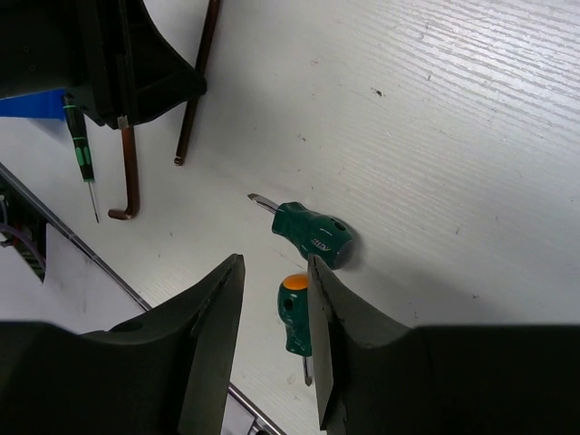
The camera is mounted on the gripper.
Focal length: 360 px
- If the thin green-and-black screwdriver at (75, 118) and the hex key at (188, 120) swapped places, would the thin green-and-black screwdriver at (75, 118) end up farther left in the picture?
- No.
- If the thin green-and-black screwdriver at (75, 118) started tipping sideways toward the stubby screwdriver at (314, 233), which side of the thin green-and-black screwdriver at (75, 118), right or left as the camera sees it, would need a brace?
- Right.
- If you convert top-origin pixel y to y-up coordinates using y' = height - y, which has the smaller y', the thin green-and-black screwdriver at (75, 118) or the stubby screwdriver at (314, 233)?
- The stubby screwdriver.
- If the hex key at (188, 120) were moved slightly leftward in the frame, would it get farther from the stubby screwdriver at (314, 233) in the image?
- Yes.
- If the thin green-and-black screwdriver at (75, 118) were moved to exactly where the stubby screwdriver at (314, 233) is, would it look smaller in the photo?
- No.
